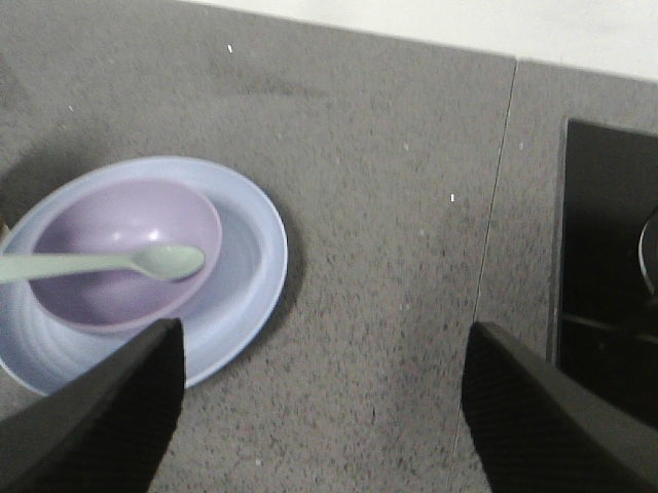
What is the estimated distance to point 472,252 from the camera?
43.0 centimetres

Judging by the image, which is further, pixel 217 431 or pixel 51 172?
pixel 51 172

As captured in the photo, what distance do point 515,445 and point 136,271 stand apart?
365mm

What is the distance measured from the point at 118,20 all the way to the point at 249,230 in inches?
16.37

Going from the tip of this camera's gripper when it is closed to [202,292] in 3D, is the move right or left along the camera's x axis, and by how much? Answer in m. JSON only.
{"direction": "left", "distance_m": 0.087}

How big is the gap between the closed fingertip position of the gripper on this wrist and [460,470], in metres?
0.251

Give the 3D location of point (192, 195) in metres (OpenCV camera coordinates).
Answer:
(-0.106, -0.026, 0.396)

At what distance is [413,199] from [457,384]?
174mm

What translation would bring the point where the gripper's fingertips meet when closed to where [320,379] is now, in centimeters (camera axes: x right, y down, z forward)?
(-0.6, 7.6, 24.1)

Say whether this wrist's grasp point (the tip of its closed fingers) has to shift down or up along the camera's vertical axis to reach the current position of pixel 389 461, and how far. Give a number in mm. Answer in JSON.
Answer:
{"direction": "down", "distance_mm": 118}

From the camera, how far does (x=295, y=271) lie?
419mm

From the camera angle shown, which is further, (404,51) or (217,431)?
(404,51)

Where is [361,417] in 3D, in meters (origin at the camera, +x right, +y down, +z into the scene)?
(0.022, 0.127, 0.345)

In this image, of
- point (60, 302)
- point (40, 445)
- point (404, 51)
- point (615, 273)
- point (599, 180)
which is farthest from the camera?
point (404, 51)

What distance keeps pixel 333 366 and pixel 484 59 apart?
0.423 m

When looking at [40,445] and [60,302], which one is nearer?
[40,445]

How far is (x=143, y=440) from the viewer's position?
94mm

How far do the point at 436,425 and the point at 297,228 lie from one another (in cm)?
19.5

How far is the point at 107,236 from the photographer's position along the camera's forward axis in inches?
16.16

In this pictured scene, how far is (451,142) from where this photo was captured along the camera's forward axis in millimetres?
516

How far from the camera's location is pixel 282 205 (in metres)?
0.463

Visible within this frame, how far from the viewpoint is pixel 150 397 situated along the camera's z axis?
97mm

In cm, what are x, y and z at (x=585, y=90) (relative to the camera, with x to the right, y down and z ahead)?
(28.0, -15.2, 56.6)

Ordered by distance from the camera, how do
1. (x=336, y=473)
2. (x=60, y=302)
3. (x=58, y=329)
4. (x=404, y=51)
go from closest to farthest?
(x=336, y=473)
(x=60, y=302)
(x=58, y=329)
(x=404, y=51)

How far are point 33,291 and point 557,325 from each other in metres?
0.368

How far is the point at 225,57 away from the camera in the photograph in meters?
0.613

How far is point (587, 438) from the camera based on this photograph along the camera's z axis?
0.073m
